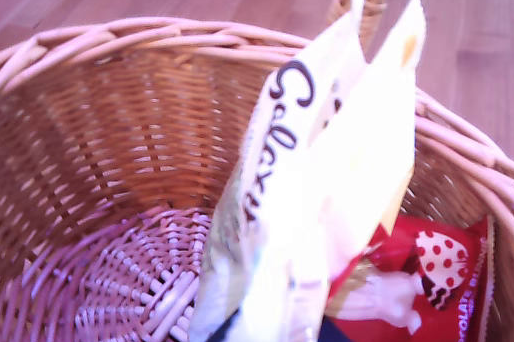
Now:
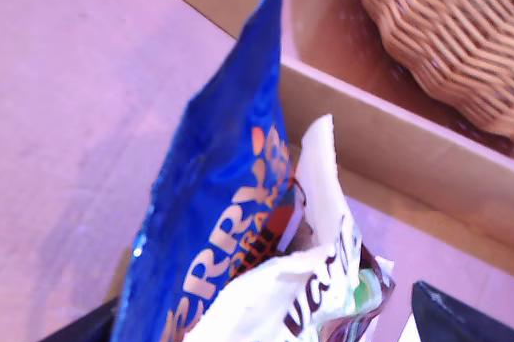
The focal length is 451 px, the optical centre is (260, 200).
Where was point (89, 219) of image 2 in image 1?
out of view
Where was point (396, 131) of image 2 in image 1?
out of view
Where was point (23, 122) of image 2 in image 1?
out of view
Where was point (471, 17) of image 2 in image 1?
out of view
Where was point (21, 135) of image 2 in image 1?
out of view
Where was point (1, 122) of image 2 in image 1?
out of view
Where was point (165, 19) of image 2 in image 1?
out of view
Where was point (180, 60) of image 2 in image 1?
out of view
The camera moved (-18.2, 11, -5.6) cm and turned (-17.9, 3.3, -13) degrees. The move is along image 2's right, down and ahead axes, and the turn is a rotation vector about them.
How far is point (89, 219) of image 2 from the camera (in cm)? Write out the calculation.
Match in image 1: out of view, so can't triangulate
Depth: about 23.0 cm
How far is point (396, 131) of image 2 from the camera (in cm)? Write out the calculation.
Match in image 1: out of view, so can't triangulate
Depth: about 20.1 cm
